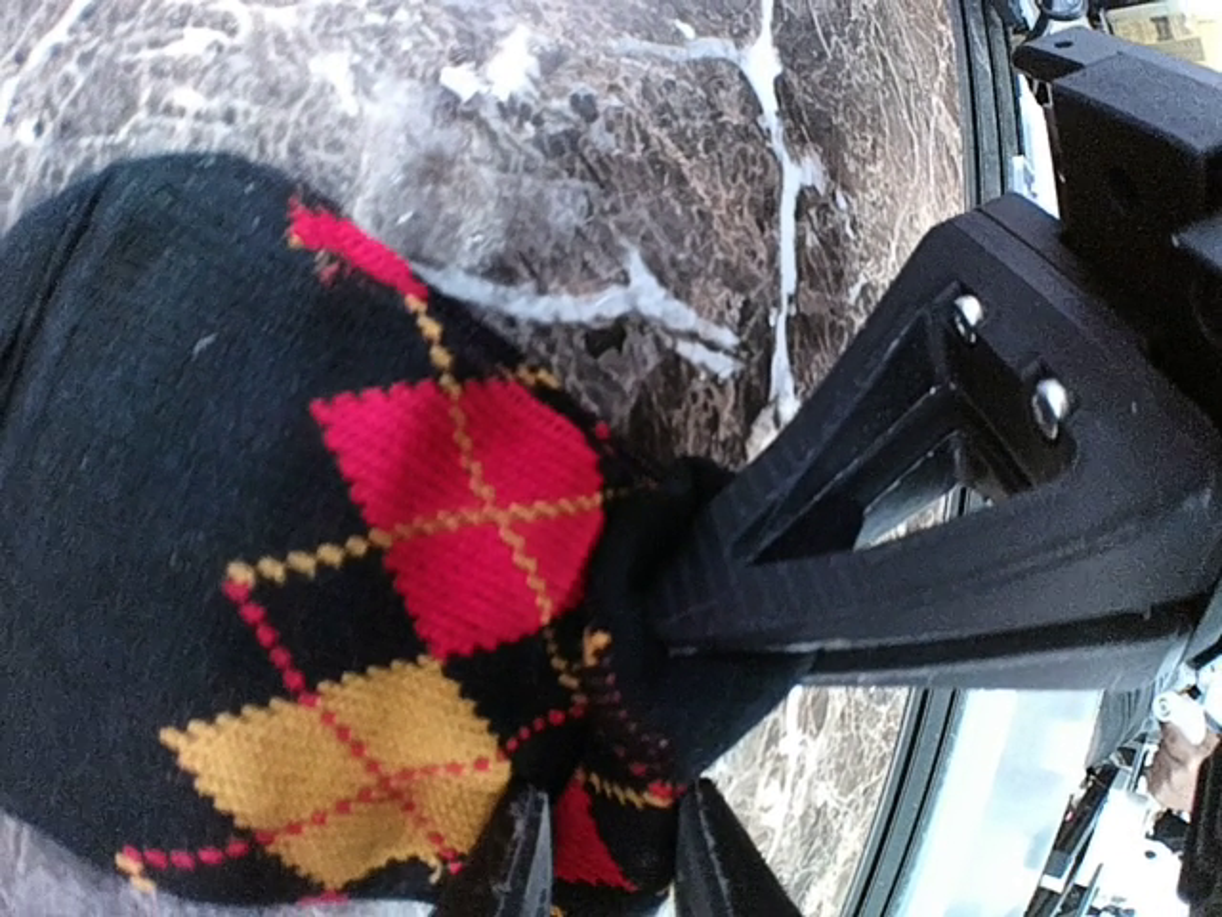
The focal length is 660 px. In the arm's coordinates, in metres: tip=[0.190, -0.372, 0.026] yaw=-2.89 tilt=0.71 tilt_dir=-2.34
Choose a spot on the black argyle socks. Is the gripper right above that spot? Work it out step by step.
Black argyle socks: pixel (346, 575)
Going straight down, the gripper lands at: (609, 803)
Offset right in the picture ≈ -0.035 m
Offset up in the picture ≈ 0.041 m
Picture right, in the arm's axes = (cos(yaw), sin(yaw)) = (cos(-2.89), sin(-2.89)) = (-0.969, -0.249)
Picture up, in the arm's axes = (-sin(yaw), cos(yaw)) = (0.249, -0.969)
Move = offset right × picture right + offset up × picture up = -0.035 × (-0.969, -0.249) + 0.041 × (0.249, -0.969) = (0.044, -0.031) m
Target = tip + move = (0.190, -0.372) + (0.044, -0.031) = (0.234, -0.403) m
Length of the move = √(0.044² + (-0.031)²) = 0.054 m
Lined up (within 0.02 m)? 0.054 ≥ 0.02, so no
